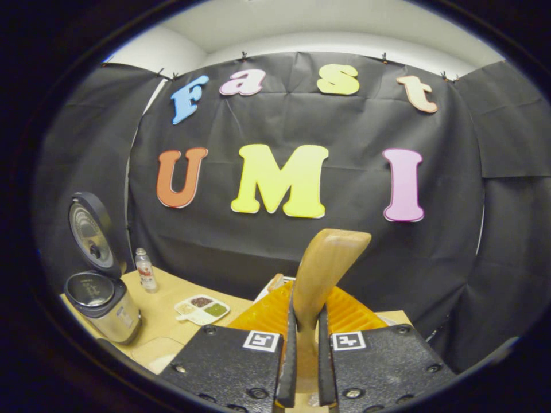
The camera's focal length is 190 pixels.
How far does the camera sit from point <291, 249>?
0.651 m.
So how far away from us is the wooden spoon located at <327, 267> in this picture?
0.077 m.
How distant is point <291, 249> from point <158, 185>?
0.720 m.
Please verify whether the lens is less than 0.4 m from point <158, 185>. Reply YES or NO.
NO.
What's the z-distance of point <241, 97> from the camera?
0.722 m.
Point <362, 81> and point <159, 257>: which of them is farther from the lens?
Point <159, 257>.
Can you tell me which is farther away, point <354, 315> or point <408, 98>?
Point <408, 98>.
